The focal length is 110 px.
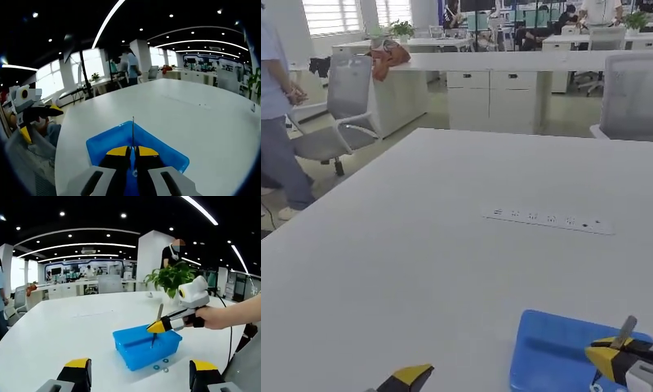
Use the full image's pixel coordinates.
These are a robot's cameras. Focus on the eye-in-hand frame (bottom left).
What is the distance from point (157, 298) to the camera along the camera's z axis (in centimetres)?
97.6

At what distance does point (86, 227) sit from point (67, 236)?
100.4cm

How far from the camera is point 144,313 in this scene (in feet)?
1.939

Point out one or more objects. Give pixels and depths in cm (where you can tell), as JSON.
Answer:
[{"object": "tweezers", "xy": [159, 313], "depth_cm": 27.9}, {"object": "white table", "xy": [49, 338]}, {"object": "blue container", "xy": [140, 351]}]

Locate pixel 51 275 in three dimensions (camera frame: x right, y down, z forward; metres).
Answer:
(-4.051, -1.055, 4.392)

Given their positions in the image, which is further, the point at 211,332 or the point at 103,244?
the point at 103,244

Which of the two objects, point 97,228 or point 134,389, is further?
point 97,228

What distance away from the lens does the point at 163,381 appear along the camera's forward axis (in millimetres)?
167

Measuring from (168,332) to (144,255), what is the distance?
11.426ft

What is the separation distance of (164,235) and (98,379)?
3.885 metres

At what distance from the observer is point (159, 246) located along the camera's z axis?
3.142 metres

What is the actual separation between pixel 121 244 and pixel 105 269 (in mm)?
1431

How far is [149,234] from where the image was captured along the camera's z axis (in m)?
3.259

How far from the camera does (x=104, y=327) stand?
0.421 metres

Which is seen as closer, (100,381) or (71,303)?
(100,381)

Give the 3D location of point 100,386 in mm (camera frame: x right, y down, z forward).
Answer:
(-71, 187, 156)

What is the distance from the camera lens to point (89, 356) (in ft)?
0.812

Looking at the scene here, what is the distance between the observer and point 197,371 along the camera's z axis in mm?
62
